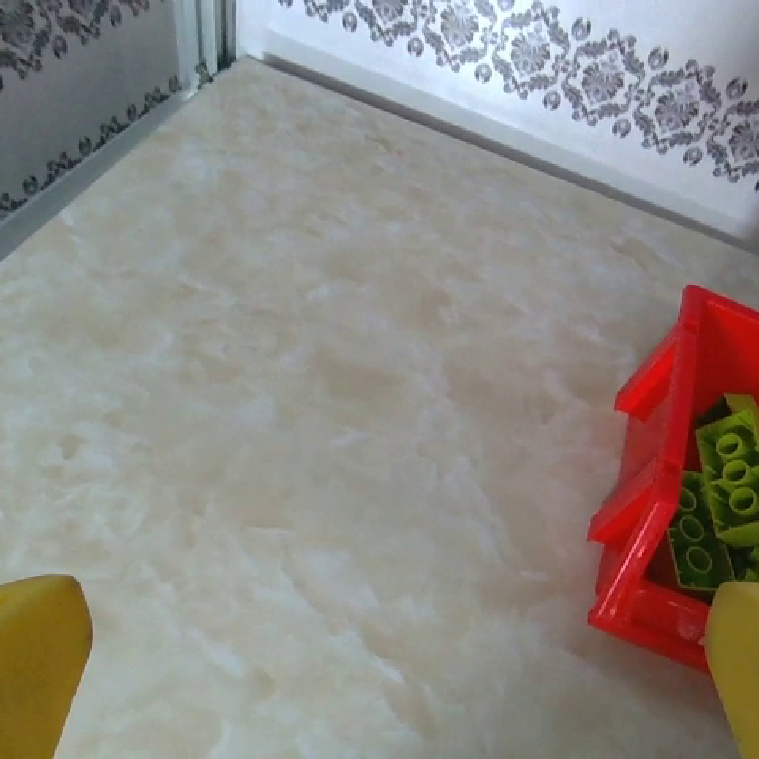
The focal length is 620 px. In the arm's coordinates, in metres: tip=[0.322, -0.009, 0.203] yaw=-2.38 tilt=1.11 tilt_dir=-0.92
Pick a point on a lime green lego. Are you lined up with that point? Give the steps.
Lime green lego: pixel (699, 554)
Going straight down, the gripper lands at: (290, 757)
Offset right in the image ≈ 0.190 m
Offset up in the image ≈ 0.089 m
Image right, in the arm's axes = (cos(yaw), sin(yaw)) = (cos(-2.38), sin(-2.38)) = (-0.724, -0.690)
Image up, in the arm's axes = (-sin(yaw), cos(yaw)) = (0.690, -0.724)
Move = offset right * image right + offset up * image up = 0.190 * (-0.724, -0.690) + 0.089 * (0.690, -0.724) = (-0.076, -0.196) m
Target = tip + move = (0.322, -0.009) + (-0.076, -0.196) = (0.246, -0.205) m
Distance to move = sqrt((-0.076)^2 + (-0.196)^2) = 0.210 m
Lined up (within 0.02 m)? 0.210 >= 0.02, so no
